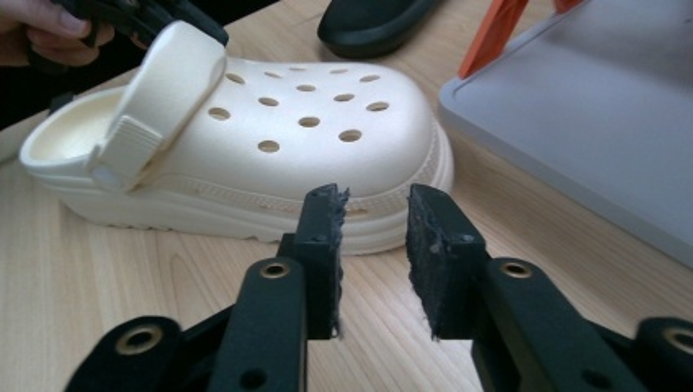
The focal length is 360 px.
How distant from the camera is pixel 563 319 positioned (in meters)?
0.058

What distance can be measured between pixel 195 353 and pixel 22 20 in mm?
262

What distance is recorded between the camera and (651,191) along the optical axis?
170 mm

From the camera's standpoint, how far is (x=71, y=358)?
18.2 cm

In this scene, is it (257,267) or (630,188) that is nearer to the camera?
(257,267)

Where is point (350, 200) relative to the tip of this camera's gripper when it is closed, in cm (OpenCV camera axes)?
(-0.7, -0.5, 4.4)

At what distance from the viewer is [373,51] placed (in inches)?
11.36

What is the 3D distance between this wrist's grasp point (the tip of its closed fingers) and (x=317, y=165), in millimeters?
50

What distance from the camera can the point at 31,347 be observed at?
7.51 inches

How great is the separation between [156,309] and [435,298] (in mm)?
168

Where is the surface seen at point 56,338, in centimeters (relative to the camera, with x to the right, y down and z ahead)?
(-15.6, 7.8, 19.1)

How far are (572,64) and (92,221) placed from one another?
33.4cm

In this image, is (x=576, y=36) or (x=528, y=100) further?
(x=576, y=36)

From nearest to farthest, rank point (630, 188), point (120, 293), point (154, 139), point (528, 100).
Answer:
1. point (154, 139)
2. point (630, 188)
3. point (120, 293)
4. point (528, 100)

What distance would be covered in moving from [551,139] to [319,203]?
0.560 feet

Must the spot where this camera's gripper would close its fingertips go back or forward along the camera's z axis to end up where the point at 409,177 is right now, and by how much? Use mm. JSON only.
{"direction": "forward", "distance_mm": 43}

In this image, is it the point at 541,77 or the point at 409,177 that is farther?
the point at 541,77

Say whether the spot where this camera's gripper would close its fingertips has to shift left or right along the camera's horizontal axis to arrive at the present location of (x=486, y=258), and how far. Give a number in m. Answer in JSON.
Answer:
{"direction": "right", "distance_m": 0.021}

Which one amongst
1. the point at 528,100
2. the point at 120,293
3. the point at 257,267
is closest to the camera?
the point at 257,267

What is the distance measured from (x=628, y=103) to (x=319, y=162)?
0.190 meters

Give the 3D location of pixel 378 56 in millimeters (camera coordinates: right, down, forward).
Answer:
(27, -117, 297)

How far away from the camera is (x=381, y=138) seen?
150 mm

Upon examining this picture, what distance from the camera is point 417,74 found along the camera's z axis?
27.6 cm

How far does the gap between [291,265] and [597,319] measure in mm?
145

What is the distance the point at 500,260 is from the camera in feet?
0.243

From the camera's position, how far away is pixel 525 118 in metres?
0.216

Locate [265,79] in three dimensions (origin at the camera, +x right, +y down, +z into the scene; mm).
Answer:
(-40, -59, 178)
